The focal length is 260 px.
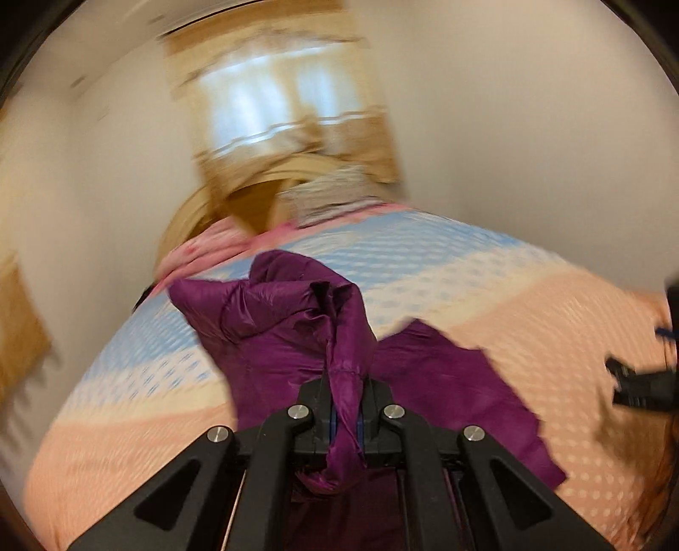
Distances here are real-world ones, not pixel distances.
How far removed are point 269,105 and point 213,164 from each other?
565mm

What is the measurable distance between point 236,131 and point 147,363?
1.596m

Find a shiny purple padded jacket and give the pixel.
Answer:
(279,339)

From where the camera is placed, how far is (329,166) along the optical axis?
5.496 ft

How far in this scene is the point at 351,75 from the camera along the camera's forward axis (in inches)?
57.01

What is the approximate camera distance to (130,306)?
5.703ft

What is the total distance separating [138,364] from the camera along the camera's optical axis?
0.507 meters

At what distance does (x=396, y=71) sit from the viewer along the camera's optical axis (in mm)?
1477

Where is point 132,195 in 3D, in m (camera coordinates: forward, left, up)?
(1.435, 1.639, 0.746)

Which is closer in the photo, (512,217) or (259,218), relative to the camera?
(512,217)

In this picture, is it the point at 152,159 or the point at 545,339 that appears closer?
the point at 545,339

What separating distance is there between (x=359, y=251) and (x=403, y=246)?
142 millimetres

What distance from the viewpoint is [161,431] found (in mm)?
303

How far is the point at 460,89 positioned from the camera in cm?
124.9

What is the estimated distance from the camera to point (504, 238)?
645 millimetres

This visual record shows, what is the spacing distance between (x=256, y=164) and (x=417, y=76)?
1475 millimetres

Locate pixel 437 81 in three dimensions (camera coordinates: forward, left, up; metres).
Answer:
(1.394, -0.723, 1.593)

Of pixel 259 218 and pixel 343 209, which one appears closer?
pixel 343 209
